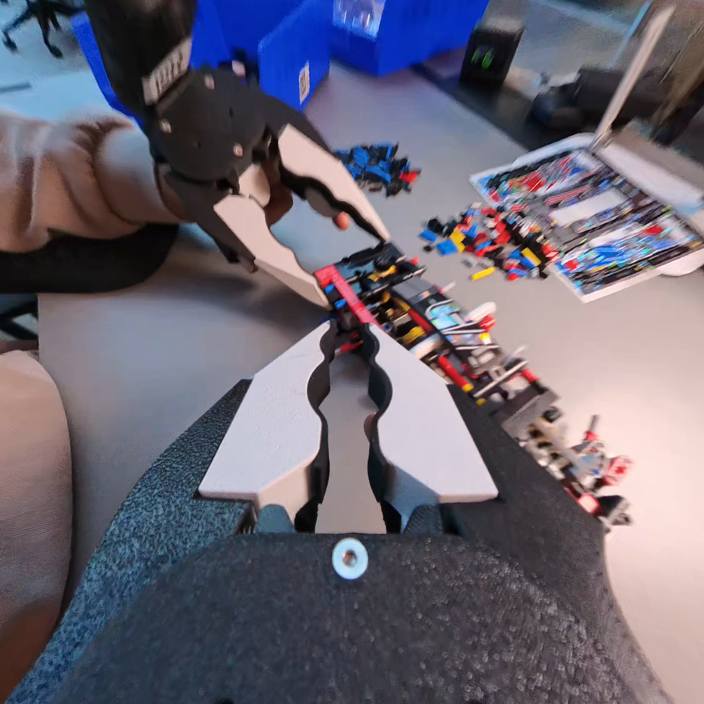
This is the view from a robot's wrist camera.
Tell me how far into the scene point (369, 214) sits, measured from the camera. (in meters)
0.222 m
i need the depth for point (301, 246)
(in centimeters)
30.5 cm
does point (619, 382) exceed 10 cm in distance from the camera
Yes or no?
yes
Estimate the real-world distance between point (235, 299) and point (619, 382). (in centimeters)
33.1 cm
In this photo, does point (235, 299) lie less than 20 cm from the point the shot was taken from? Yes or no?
no
